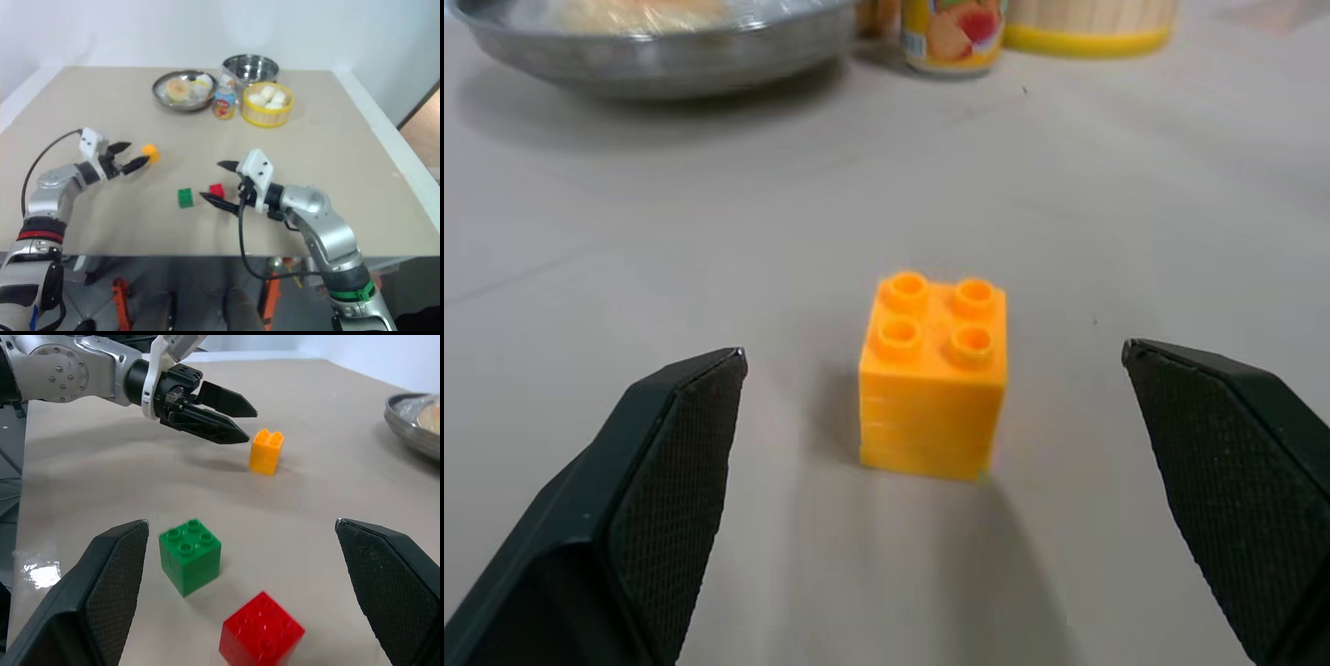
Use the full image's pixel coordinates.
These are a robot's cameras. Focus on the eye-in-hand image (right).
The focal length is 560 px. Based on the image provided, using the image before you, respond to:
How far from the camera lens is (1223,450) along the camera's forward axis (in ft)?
0.240

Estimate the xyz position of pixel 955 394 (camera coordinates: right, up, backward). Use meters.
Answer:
(0.015, -0.013, -0.117)

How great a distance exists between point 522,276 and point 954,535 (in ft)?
0.551

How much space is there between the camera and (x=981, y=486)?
133mm

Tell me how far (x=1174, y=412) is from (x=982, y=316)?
0.162ft

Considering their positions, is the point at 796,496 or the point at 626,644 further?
the point at 796,496

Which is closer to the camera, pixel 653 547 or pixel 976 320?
pixel 653 547

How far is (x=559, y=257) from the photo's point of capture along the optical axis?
0.647ft

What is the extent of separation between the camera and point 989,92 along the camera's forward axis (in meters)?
0.317

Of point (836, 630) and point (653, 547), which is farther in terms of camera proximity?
point (836, 630)

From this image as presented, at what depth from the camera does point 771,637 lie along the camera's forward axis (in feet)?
0.348

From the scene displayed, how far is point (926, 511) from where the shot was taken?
0.129 metres

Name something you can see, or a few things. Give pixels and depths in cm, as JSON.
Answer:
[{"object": "cube", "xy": [933, 374], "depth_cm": 11.5}]

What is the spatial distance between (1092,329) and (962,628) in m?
0.099

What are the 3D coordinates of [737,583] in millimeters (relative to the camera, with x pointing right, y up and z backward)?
(-31, -52, -114)

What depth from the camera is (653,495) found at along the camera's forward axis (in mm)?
65

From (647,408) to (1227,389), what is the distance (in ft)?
0.252

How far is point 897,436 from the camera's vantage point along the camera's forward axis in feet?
0.420
